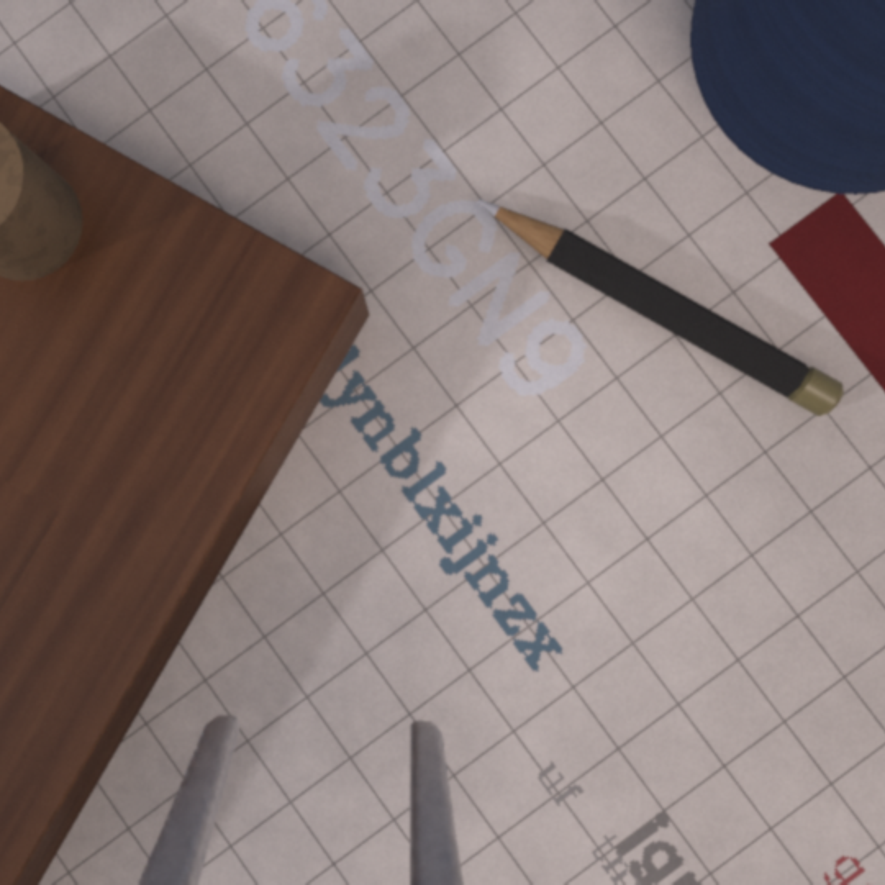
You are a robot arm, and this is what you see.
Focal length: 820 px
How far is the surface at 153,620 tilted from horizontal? 1°
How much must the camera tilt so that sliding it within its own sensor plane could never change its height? 4°
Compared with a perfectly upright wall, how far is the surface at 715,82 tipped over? 1°
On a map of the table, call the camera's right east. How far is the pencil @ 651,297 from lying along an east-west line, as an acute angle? 30°
